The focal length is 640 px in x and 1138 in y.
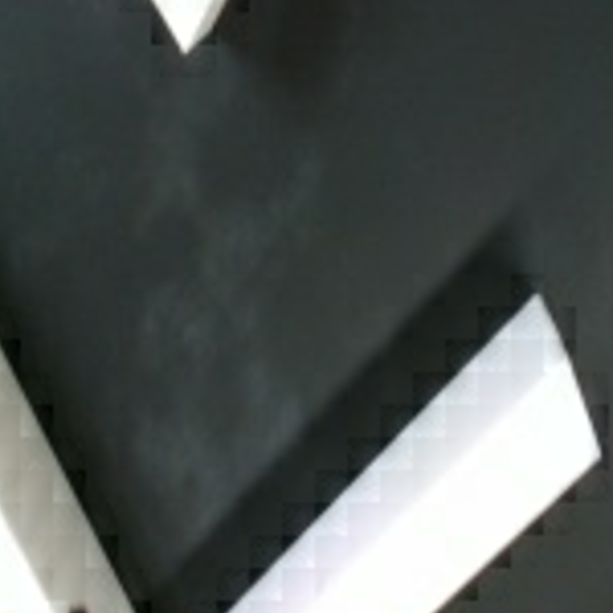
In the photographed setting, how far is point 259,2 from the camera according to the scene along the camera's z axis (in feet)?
0.617

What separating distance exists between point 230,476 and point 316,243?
55mm

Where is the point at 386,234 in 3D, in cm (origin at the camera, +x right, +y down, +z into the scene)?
(2.5, -1.2, 19.9)

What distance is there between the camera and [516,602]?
22.1 cm

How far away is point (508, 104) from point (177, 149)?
99mm

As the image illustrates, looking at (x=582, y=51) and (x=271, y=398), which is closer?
(x=582, y=51)

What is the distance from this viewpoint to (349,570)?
0.188 metres

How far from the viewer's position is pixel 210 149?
0.197 m

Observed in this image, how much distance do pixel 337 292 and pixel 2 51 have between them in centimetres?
10.8

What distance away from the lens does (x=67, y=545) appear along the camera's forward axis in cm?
20.7

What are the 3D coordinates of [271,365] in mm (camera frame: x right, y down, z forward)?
(-11, 11, 209)

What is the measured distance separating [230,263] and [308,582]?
6.1cm

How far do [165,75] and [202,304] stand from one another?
0.041 metres

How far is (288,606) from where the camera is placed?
201mm

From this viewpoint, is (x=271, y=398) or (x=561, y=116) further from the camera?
(x=271, y=398)

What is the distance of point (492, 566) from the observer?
219mm

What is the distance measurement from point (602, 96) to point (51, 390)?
0.589ft

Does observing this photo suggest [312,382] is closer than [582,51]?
No

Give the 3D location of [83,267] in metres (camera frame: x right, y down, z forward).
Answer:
(-0.070, -0.007, 0.206)

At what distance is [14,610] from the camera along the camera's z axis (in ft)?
0.635

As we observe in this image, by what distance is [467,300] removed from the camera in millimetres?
201
